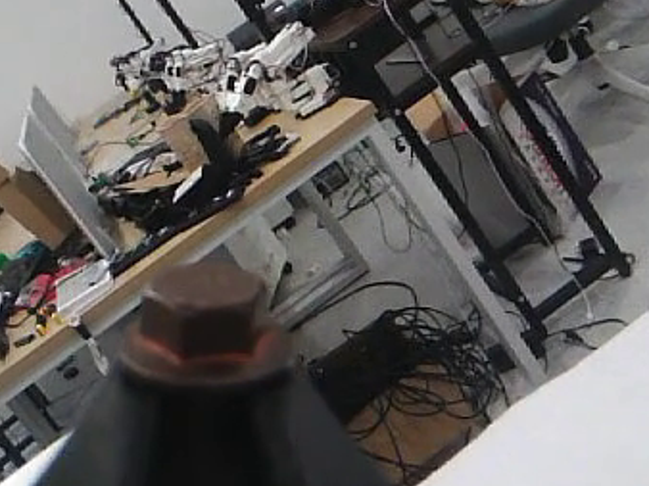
- the bolt span across: 0.5 in
